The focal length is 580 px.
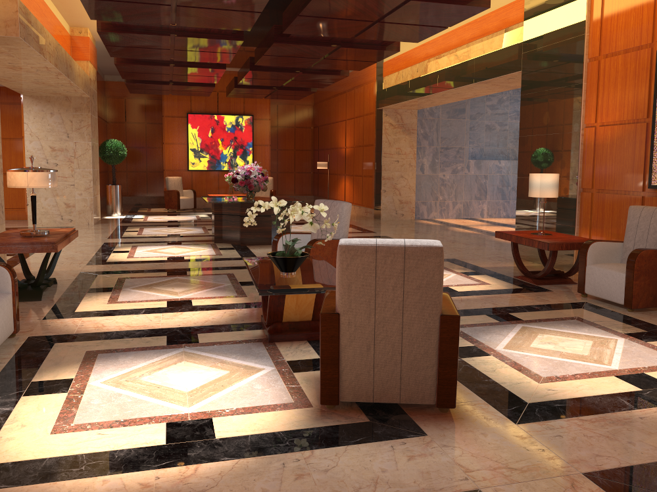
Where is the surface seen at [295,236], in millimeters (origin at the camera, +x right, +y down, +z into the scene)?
(-362, -103, 6423)

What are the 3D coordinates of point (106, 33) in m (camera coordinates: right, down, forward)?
(-3.33, -3.19, 8.65)

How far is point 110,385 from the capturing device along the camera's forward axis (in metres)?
3.58

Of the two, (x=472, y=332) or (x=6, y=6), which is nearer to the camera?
(x=472, y=332)

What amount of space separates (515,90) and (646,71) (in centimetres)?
950

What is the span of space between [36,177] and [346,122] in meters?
12.1

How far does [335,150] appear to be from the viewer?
17945mm

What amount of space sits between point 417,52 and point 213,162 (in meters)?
7.97

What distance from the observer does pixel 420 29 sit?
815cm

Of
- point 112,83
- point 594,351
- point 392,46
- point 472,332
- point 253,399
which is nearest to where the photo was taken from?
point 253,399

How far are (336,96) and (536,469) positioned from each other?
16.1 meters

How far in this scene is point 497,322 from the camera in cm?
509

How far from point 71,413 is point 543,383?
2.78 meters

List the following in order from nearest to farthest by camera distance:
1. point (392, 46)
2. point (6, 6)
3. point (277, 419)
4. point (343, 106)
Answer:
point (277, 419) < point (6, 6) < point (392, 46) < point (343, 106)

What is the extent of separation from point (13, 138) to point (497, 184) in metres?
11.9

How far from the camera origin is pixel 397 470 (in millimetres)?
2623

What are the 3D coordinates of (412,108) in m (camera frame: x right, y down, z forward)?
(2.02, -3.32, 13.89)

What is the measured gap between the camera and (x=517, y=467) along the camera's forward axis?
266cm

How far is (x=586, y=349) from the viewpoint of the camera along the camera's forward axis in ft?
14.3

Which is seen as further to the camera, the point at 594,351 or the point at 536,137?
the point at 536,137

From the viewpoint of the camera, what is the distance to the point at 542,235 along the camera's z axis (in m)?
6.90

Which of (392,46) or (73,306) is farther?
(392,46)

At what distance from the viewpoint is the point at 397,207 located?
1449cm
